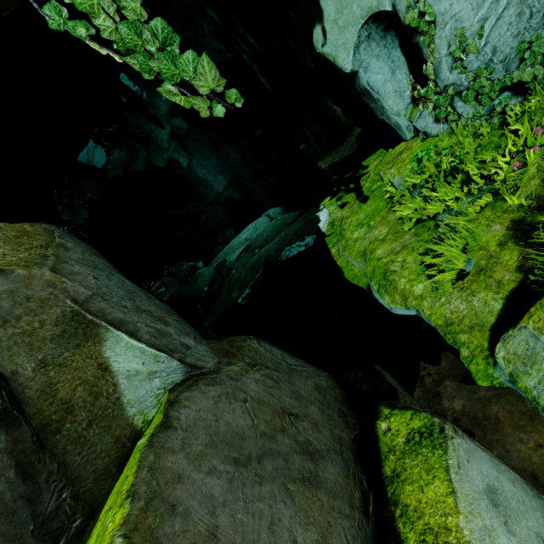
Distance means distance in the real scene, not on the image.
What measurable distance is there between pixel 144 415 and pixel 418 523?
5.72 ft

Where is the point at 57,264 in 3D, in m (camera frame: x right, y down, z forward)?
(-1.60, -0.05, 2.03)

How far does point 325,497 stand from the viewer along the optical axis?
1678 millimetres

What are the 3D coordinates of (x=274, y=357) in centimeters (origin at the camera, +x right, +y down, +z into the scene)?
(3, 89, 285)

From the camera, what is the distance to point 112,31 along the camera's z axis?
1585mm

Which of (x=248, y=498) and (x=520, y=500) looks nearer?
(x=248, y=498)

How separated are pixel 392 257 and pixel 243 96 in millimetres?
22307

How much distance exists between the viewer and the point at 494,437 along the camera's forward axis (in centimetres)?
249

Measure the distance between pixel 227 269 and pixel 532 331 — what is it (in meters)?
11.8

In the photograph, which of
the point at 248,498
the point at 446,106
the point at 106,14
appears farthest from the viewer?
the point at 446,106

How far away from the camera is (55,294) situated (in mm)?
1854

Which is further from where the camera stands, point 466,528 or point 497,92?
point 497,92

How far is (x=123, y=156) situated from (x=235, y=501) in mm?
20447

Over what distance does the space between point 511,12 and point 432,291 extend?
3.48 m

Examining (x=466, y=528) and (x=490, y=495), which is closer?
(x=466, y=528)

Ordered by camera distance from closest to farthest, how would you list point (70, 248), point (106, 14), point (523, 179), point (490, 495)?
point (106, 14), point (490, 495), point (70, 248), point (523, 179)

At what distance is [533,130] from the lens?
11.2 ft

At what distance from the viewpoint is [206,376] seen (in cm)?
203

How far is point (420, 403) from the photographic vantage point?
11.2 ft

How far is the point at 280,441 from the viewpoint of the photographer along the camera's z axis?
74.6 inches

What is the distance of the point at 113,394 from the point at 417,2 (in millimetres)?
5543

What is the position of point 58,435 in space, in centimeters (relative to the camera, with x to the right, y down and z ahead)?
(-122, 93, 155)

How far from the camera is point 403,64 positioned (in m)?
4.95
